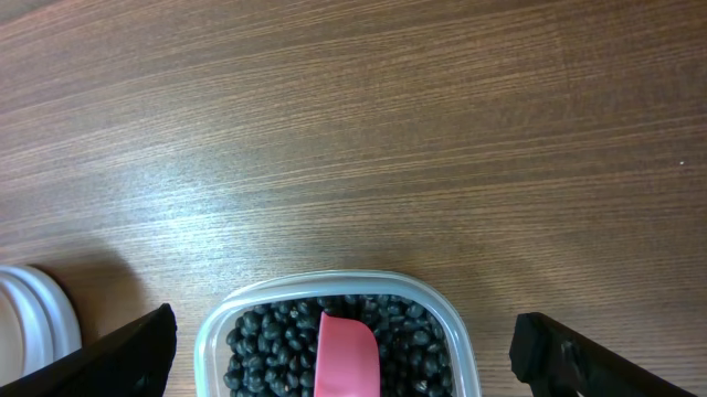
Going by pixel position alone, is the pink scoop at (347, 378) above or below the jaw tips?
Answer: below
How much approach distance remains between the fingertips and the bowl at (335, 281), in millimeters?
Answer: about 87 mm
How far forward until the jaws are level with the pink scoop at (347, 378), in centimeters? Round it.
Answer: about 6 cm
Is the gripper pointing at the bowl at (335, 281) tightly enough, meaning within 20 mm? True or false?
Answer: false
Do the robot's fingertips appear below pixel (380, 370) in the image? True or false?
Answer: false
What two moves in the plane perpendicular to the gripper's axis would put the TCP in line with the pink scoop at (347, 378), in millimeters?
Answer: 2 mm to the left / 92 mm down
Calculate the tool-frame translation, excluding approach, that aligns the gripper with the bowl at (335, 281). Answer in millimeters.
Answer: 8 mm to the left / 52 mm down
